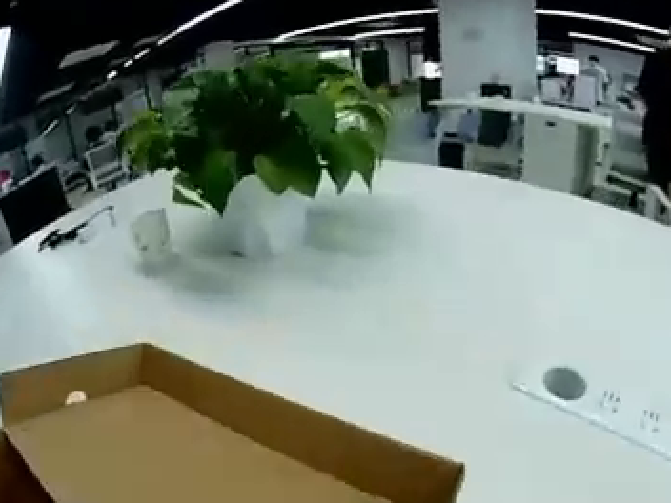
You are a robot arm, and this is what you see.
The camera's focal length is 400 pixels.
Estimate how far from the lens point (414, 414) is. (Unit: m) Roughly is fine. 0.29
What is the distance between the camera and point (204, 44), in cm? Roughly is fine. 554
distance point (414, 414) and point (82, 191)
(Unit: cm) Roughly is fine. 548
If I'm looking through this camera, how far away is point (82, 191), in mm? 4516
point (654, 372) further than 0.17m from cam yep
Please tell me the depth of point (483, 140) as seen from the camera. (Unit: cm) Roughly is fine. 406
